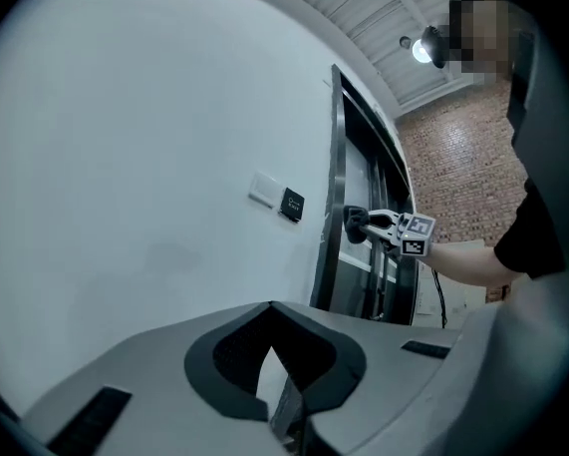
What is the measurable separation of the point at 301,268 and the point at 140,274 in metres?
0.410

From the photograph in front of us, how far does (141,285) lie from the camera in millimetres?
214

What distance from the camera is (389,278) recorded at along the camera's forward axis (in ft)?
4.579

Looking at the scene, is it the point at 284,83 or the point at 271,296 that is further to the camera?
the point at 284,83

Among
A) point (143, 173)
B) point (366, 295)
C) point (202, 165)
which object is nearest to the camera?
point (143, 173)

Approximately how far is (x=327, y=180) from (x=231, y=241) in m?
0.451

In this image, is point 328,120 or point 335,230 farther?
point 328,120

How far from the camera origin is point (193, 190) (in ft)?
0.981

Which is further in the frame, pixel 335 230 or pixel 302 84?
pixel 302 84

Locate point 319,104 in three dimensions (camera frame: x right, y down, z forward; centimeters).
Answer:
(20.7, -68.2, 68.2)

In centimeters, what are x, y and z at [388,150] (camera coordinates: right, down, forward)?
(108.6, -78.4, 129.3)

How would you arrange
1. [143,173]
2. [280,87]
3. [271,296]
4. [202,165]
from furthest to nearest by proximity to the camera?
[280,87], [271,296], [202,165], [143,173]

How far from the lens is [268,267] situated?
1.272 ft

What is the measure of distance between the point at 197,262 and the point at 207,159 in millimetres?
251

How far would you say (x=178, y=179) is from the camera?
0.280 m

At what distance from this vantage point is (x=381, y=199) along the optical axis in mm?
1256

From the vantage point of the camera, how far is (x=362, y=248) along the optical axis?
1.052 meters

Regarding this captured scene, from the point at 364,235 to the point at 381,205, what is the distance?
3.580 ft

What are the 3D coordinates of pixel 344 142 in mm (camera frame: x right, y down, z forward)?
(311, -431, 678)

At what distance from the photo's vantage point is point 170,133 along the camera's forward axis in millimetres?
268

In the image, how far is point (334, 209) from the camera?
21.06 inches

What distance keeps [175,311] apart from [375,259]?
4.192 feet

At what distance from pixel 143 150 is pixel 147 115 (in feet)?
0.356
